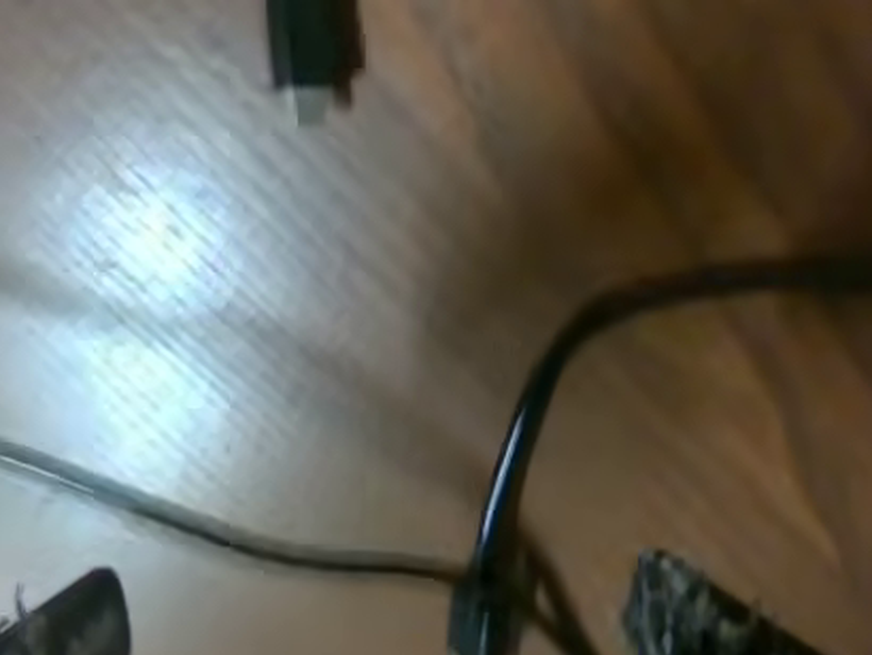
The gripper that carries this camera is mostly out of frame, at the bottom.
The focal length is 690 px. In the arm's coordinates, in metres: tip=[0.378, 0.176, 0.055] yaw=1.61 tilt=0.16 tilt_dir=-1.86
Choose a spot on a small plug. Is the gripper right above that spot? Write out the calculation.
Small plug: at (303, 54)
Going straight down, the gripper lands at: (404, 432)
Gap right in the picture ≈ -0.019 m
Gap up in the picture ≈ 0.076 m
Picture right, in the arm's axes = (cos(yaw), sin(yaw)) = (cos(1.61), sin(1.61)) = (-0.039, 0.999)
Picture up, in the arm's axes = (-sin(yaw), cos(yaw)) = (-0.999, -0.039)
Move = gap right * picture right + gap up * picture up = -0.019 * (-0.039, 0.999) + 0.076 * (-0.999, -0.039) = (-0.075, -0.022) m
Target = tip + move = (0.378, 0.176) + (-0.075, -0.022) = (0.303, 0.154) m
Length of the move = sqrt((-0.075)^2 + (-0.022)^2) = 0.078 m
Lined up (within 0.02 m)? 0.078 >= 0.02, so no
